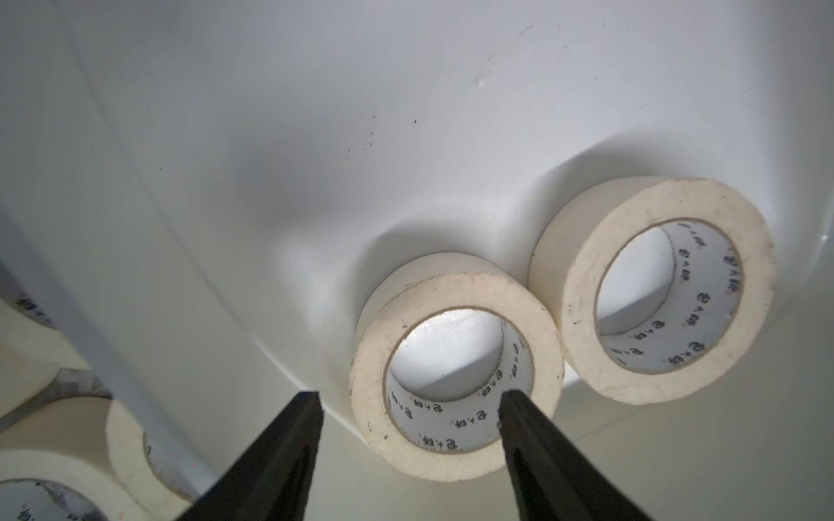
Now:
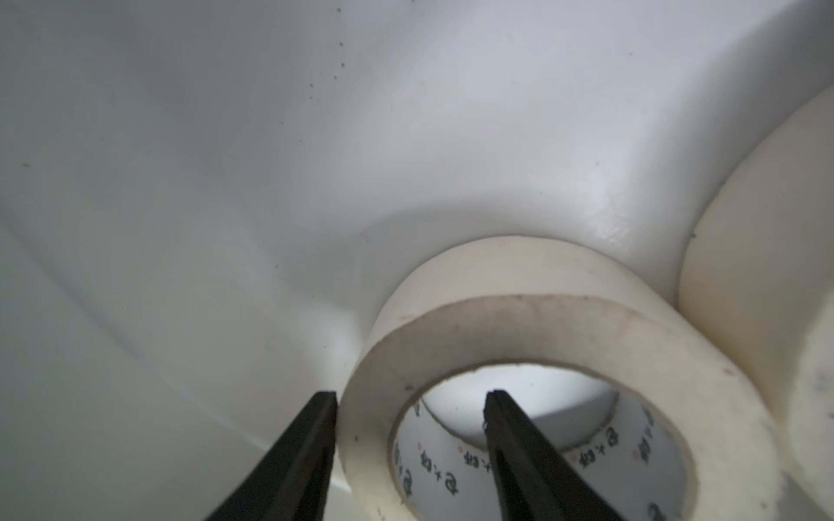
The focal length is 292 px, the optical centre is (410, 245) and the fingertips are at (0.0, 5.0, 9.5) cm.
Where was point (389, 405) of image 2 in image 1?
[390, 339]
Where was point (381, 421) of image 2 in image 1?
[385, 346]
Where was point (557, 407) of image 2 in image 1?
[471, 360]
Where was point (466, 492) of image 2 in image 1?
[417, 418]
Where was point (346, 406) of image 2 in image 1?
[364, 342]
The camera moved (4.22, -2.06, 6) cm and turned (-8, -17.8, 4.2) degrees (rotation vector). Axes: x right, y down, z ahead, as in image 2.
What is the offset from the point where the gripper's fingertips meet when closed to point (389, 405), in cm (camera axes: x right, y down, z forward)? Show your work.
In image 1: (390, 339)
Lens distortion: small
Corrected for the turn = (390, 339) rotated by (8, 17.8, -4.2) degrees = (487, 295)
Disparity in y = 295 − 405 = -110 px
Pixels from centre = 295 − 245 = 50 px
Depth = (focal length × move down − pixels from centre × move ahead) ÷ disparity = (292 × (-2.06) − 50 × 6) ÷ (-110) = (-601.52 − 300) ÷ (-110) = -901.52 ÷ (-110) = 8.2 cm
Right of the camera ≈ -0.6 cm
Down from the camera ≈ 4.2 cm
From the fingertips = (right, down, depth) − fingertips = (-0.6, 4.2, 8.2) − (0.0, 5.0, 9.5) = (-0.6, -0.8, -1.3) cm
Between the fingers? maybe
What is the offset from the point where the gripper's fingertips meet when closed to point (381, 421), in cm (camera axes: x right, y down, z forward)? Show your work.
In image 1: (385, 346)
Lens distortion: small
Corrected for the turn = (385, 346) rotated by (8, 17.8, -4.2) degrees = (482, 302)
Disparity in y = 302 − 421 = -119 px
Pixels from centre = 302 − 245 = 57 px
Depth = (focal length × move down − pixels from centre × move ahead) ÷ disparity = (292 × (-2.06) − 57 × 6) ÷ (-119) = (-601.52 − 342) ÷ (-119) = -943.52 ÷ (-119) = 7.9 cm
Right of the camera ≈ -0.8 cm
Down from the camera ≈ 4.5 cm
From the fingertips = (right, down, depth) − fingertips = (-0.8, 4.5, 7.9) − (0.0, 5.0, 9.5) = (-0.8, -0.5, -1.6) cm
Between the fingers? maybe
